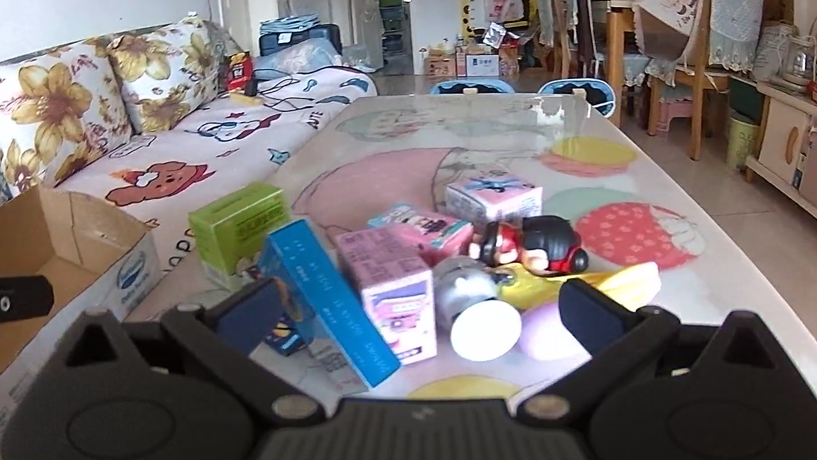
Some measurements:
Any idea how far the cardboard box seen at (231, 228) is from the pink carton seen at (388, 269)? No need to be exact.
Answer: around 16 centimeters
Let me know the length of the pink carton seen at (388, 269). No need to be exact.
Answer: around 9 centimeters
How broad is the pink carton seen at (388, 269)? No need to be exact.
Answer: around 4 centimeters
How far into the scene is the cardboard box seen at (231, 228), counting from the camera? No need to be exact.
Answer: around 32 centimeters
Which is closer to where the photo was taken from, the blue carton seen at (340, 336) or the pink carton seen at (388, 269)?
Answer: the blue carton
